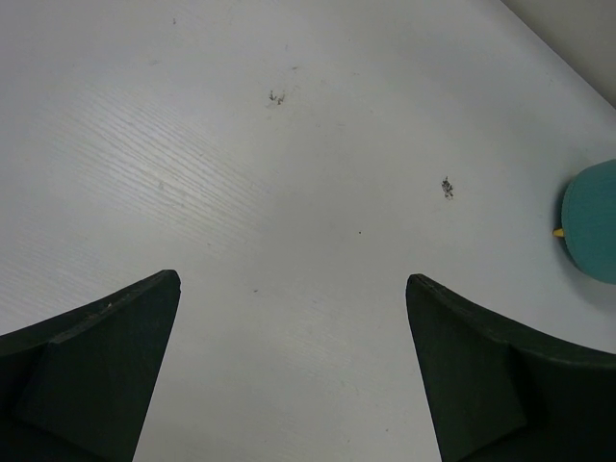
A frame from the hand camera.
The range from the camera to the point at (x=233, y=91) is 322 millimetres.
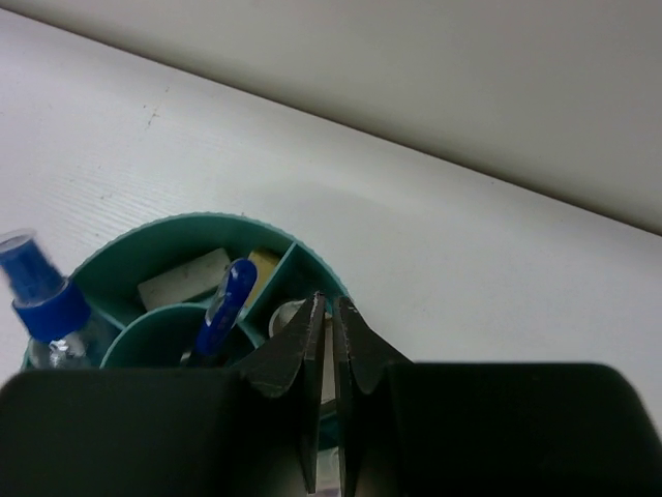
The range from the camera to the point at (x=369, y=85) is 264 millimetres.
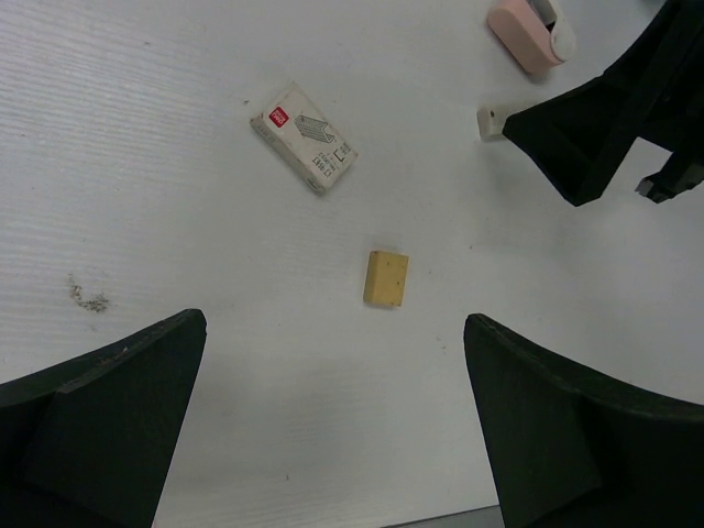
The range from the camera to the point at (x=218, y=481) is 234 millimetres.
